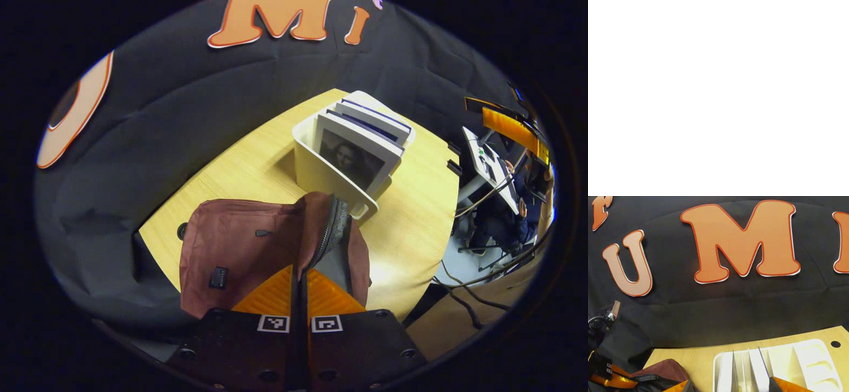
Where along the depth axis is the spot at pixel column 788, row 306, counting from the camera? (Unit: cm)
roughly 53.9 centimeters

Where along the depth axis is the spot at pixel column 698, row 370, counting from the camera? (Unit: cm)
roughly 56.7 centimeters

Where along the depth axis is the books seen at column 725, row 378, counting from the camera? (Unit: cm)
roughly 26.3 centimeters

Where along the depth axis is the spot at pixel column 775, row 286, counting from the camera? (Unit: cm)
roughly 49.7 centimeters

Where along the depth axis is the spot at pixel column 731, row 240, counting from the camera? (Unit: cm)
roughly 42.5 centimeters

